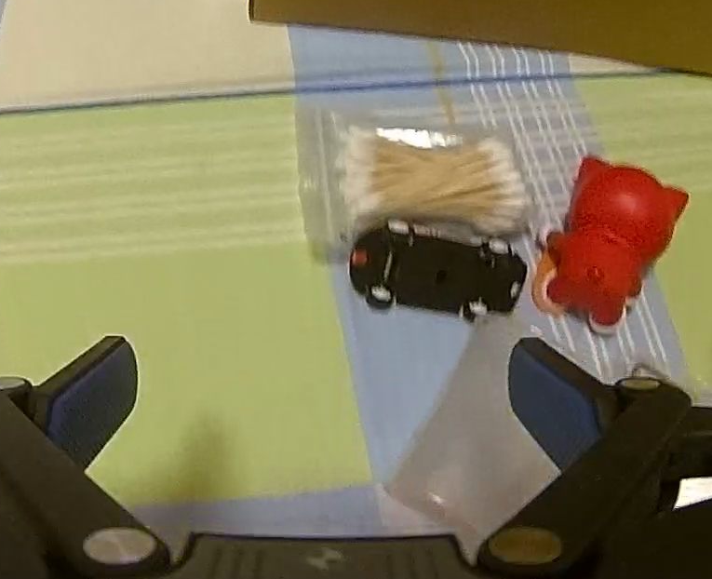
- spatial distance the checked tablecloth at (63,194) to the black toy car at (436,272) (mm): 152
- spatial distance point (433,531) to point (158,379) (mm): 111
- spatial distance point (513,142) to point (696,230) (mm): 101
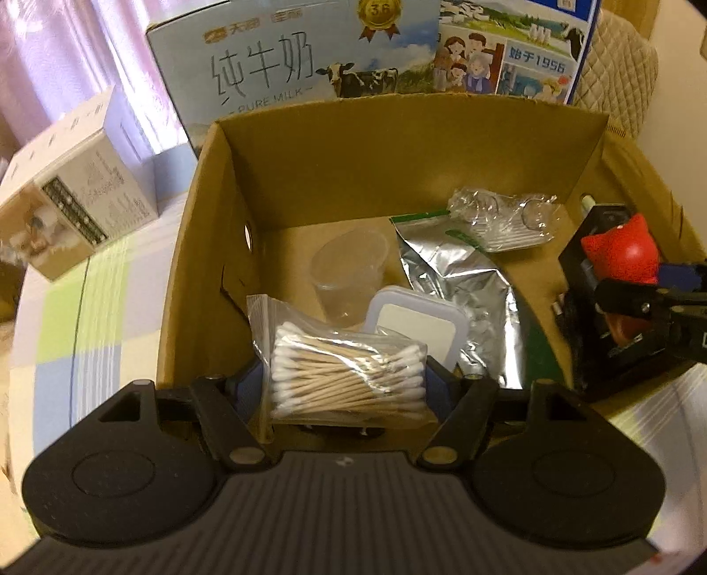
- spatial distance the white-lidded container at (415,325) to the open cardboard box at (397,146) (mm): 130
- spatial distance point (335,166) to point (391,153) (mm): 44
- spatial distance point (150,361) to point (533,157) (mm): 374
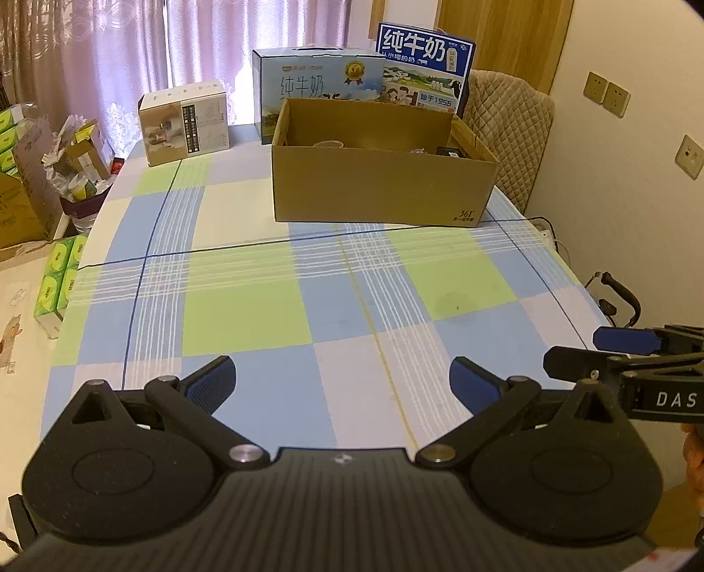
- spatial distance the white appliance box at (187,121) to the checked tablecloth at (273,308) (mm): 440
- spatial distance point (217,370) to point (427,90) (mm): 761
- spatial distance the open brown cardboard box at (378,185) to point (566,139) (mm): 850
